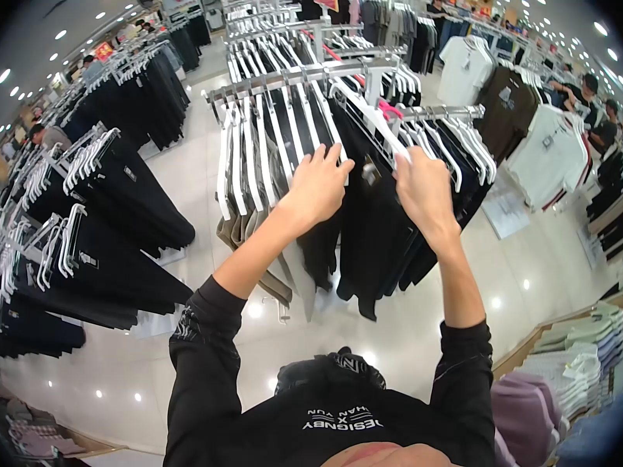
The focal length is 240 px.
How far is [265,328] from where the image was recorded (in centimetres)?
159.2

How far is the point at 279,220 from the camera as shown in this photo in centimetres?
30.4

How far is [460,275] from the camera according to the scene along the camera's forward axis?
0.28m

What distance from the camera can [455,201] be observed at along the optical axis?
727 mm

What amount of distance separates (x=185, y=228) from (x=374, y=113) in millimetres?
1863

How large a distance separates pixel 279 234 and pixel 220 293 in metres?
0.12

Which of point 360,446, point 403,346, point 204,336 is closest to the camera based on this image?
point 360,446

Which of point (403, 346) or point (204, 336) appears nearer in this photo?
point (204, 336)

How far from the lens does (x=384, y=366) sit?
1.45 meters

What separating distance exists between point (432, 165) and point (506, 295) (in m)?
1.84

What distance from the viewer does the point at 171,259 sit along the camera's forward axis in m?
1.88

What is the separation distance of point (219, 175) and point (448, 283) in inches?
16.52

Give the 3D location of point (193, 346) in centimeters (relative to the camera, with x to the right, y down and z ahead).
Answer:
(-16.2, 15.4, 27.1)

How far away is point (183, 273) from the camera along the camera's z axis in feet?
6.02

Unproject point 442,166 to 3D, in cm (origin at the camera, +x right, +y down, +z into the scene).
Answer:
(16.8, -8.7, 26.6)

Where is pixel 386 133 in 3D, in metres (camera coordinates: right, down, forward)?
(0.119, -0.160, 0.343)

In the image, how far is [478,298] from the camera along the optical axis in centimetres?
29.4

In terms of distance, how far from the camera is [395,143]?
333mm

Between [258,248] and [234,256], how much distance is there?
0.04 m

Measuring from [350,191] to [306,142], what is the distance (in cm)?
16.7

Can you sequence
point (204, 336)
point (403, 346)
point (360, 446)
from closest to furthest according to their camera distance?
point (360, 446) < point (204, 336) < point (403, 346)

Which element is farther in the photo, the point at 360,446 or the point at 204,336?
the point at 204,336
